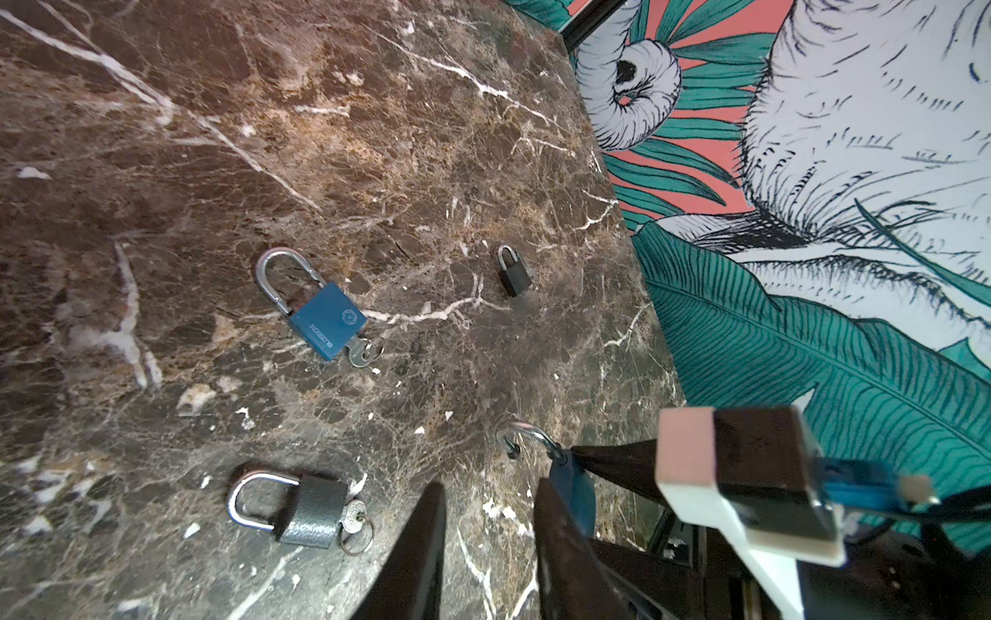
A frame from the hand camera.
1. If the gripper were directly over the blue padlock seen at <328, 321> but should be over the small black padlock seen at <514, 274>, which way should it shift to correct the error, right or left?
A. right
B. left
A.
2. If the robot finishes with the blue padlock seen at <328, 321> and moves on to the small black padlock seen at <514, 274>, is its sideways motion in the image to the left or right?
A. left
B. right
B.
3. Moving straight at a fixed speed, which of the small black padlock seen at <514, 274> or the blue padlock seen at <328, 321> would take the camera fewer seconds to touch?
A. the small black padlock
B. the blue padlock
B.
